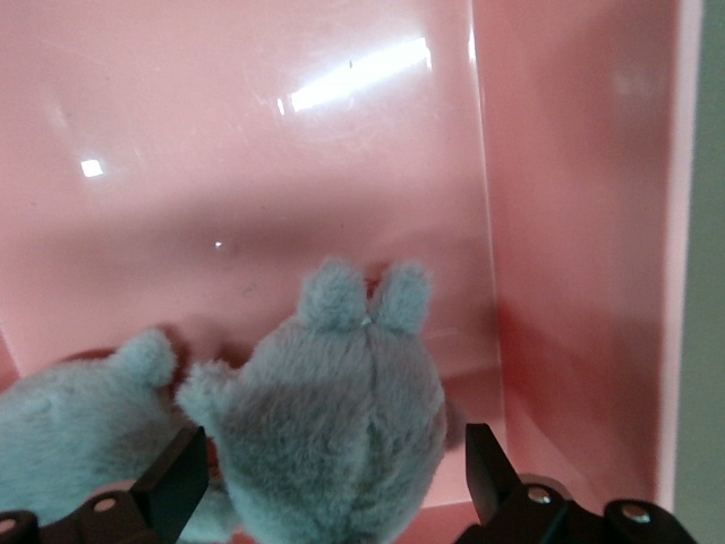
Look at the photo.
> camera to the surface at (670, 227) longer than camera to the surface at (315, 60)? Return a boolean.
false
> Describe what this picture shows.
Fuzzy blue-grey plush toys lie in a shiny pink bin, with the black fingers of a gripper reaching in from the bottom edge.
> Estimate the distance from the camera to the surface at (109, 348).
approximately 194mm
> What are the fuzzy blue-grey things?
Plush toys
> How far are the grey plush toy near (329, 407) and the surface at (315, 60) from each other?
approximately 124mm
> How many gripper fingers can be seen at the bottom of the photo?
Two
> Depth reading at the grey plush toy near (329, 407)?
approximately 137mm
